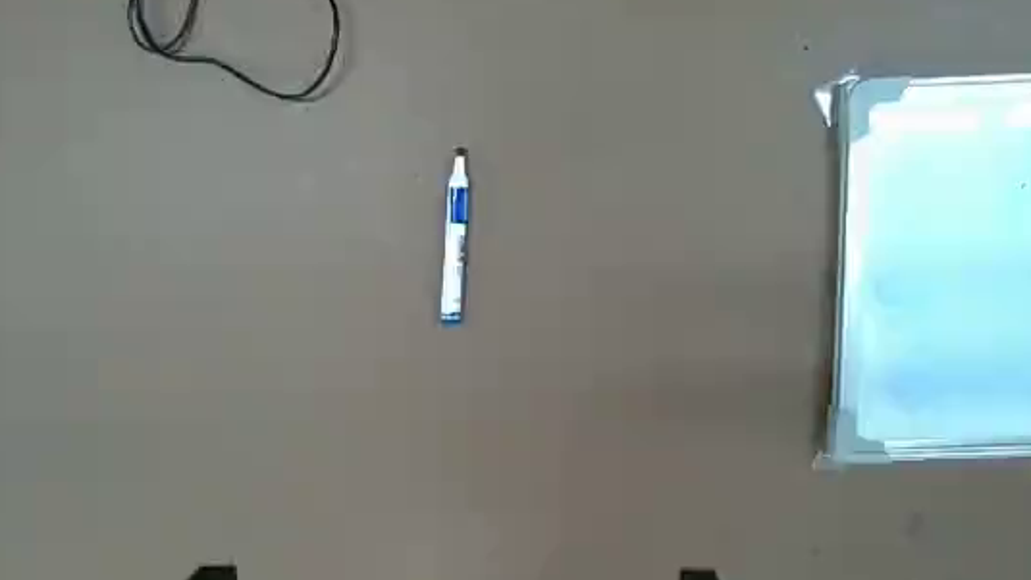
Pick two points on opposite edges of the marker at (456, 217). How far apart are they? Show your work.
Actual size ~ 13.5 cm
Opposite edges: (451, 323), (460, 150)
Size in pixels = sqrt((460 - 451)**2 + (323 - 150)**2) = 173 px
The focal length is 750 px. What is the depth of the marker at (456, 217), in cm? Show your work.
Distance from the camera = focal length * actual size / size in pixels = 750 * 13.5 / 173 = 58.5 cm
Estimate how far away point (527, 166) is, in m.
0.58
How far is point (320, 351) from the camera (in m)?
0.61
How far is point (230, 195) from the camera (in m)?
0.59
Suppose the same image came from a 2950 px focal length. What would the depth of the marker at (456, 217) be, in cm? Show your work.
Distance from the camera = focal length * actual size / size in pixels = 2950 * 13.5 / 173 = 230.2 cm
